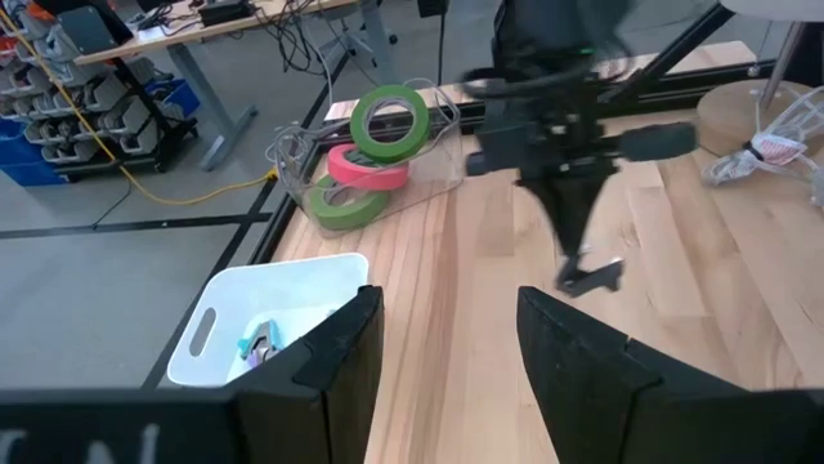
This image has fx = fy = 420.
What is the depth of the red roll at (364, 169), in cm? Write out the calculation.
Physical size ≈ 11.5 cm
Edges: (329, 156), (403, 185)
Apparent size = √((403 − 329)² + (185 − 156)²) = 79 px
Distance from the camera = focal length × physical size / apparent size = 420 × 11.5 / 79 = 61.1 cm
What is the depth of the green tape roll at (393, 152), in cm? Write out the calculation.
Physical size ≈ 11.7 cm
Edges: (353, 140), (426, 108)
Apparent size = √((426 − 353)² + (140 − 108)²) = 80 px
Distance from the camera = focal length × physical size / apparent size = 420 × 11.7 / 80 = 61.4 cm
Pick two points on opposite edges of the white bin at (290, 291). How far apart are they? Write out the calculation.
Physical size ≈ 19.9 cm
Edges: (168, 363), (338, 255)
Apparent size = √((338 − 168)² + (363 − 255)²) = 201 px
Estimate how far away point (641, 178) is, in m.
0.54
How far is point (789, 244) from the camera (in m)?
0.42
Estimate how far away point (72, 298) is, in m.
2.06
